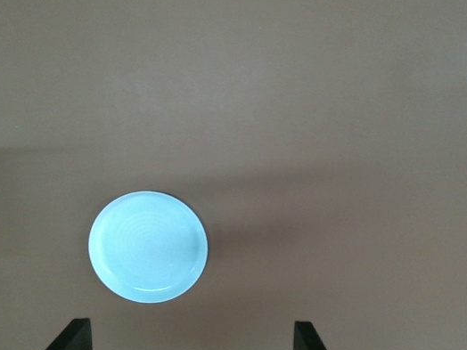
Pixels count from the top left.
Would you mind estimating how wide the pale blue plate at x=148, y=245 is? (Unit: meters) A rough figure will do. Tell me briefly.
0.19 m wide.
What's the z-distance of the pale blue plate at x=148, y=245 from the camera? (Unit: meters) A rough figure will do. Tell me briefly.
The pale blue plate at x=148, y=245 sits about 0.56 m away.
